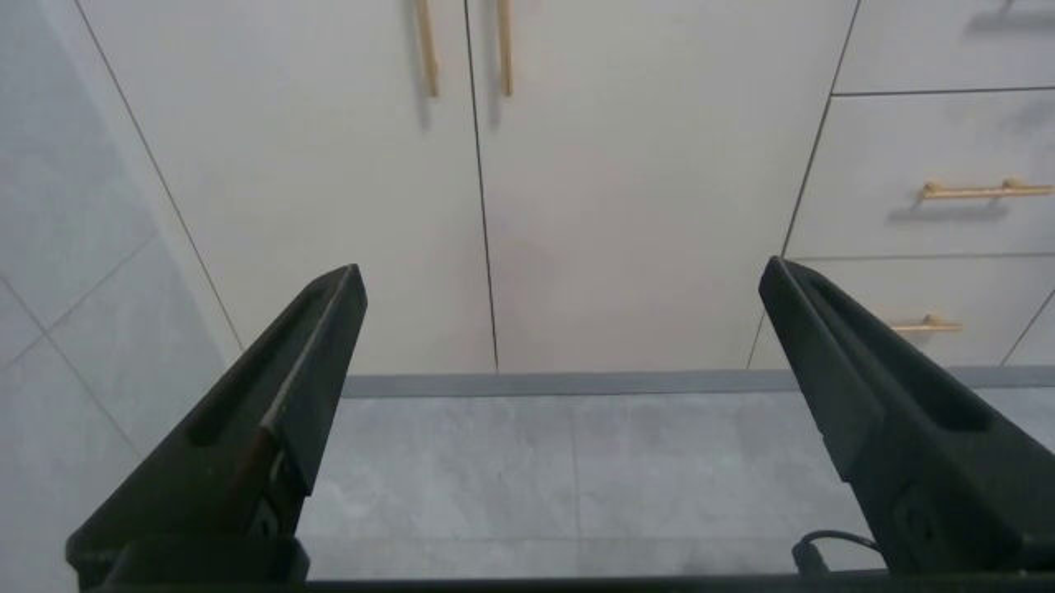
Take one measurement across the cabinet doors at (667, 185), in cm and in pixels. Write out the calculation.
Actual span ~ 41.1 cm
Edge pixels: (483, 185), (797, 185)
Apparent span = 797 - 483 = 314 px
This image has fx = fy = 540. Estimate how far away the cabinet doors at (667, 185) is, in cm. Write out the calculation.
Depth = focal length * actual span / apparent span = 540 * 41.1 / 314 = 70.7 cm
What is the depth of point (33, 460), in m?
0.528
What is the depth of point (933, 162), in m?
0.693
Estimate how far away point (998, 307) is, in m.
0.861
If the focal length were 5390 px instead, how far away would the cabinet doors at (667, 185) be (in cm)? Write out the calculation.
Depth = focal length * actual span / apparent span = 5390 * 41.1 / 314 = 705.5 cm
